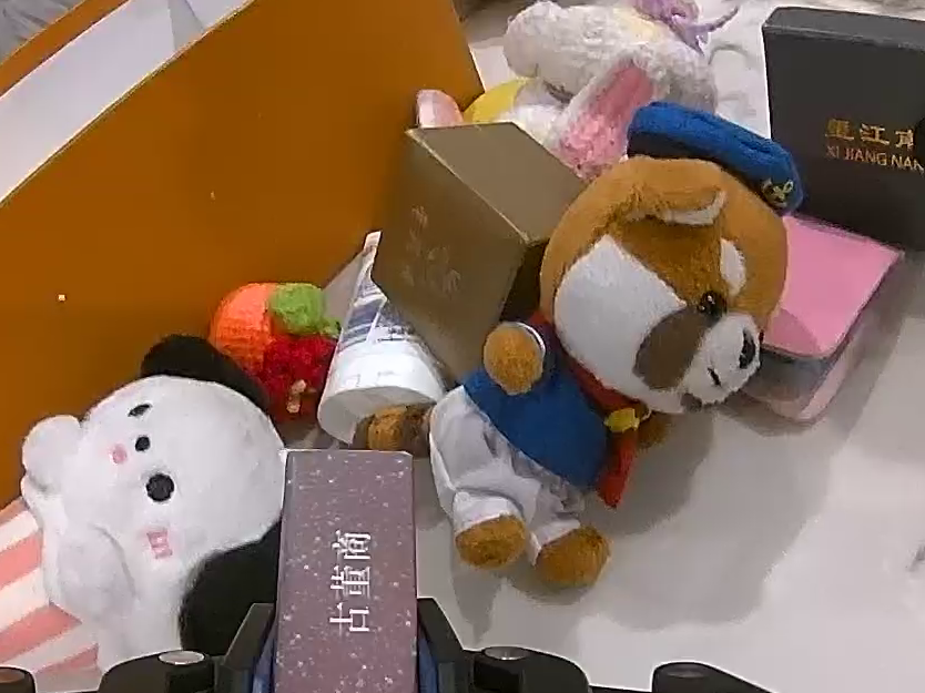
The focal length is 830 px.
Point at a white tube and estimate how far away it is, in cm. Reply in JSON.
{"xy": [377, 369], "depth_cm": 22.7}
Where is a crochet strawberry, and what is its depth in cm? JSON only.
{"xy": [277, 336], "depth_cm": 25.6}
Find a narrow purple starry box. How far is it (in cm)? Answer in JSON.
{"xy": [349, 602], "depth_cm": 11.6}
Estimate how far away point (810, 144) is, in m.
0.211
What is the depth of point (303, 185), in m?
0.311
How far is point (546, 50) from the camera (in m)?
0.238
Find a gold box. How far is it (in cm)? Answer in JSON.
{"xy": [471, 236], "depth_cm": 19.3}
